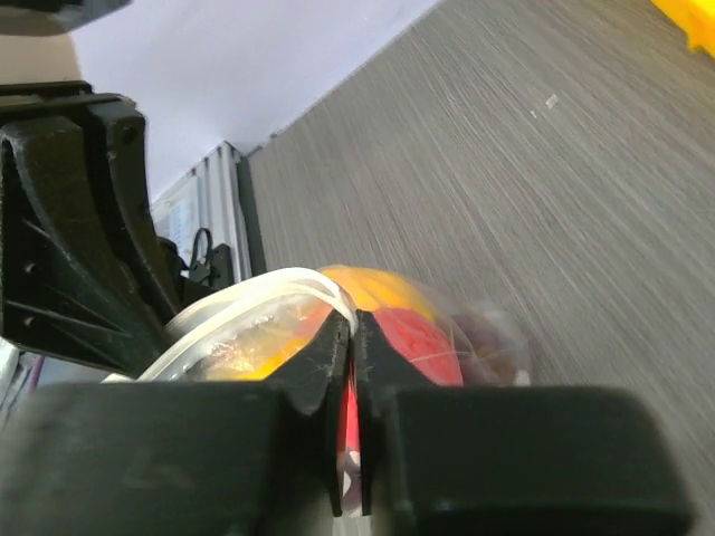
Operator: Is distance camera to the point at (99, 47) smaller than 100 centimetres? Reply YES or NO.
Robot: YES
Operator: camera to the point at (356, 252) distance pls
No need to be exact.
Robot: roughly 43 centimetres
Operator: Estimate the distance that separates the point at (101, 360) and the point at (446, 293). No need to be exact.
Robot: roughly 25 centimetres
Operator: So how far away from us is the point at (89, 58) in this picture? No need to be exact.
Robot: roughly 55 centimetres
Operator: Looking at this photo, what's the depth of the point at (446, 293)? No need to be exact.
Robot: roughly 36 centimetres
